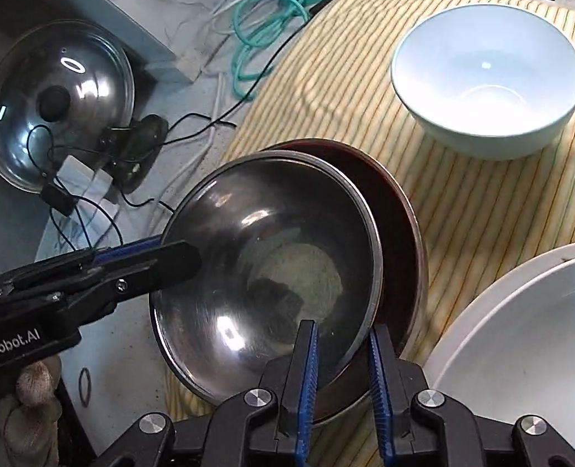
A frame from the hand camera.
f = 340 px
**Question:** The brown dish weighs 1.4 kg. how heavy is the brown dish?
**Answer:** 1.4 kg

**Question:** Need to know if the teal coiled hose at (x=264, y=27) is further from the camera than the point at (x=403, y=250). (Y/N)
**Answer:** Y.

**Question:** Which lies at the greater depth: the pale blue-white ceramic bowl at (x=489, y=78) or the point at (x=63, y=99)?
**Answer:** point at (x=63, y=99)

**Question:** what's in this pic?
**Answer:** A wrist-camera view of black gripper fingers at a shiny dark metallic bowl-like piece resting in a brown dish, with white dishes nearby on a striped tan surface.

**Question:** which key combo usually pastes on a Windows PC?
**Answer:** Ctrl+V

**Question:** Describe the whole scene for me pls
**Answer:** Black gripper parts come in from the left and bottom, around a shiny metallic round piece tilted in a dark brown dish. A pale bowl and part of a larger white dish sit to the right on a striped tan surface. At the upper left there's a round metallic object, black cables and a coiled teal hose.

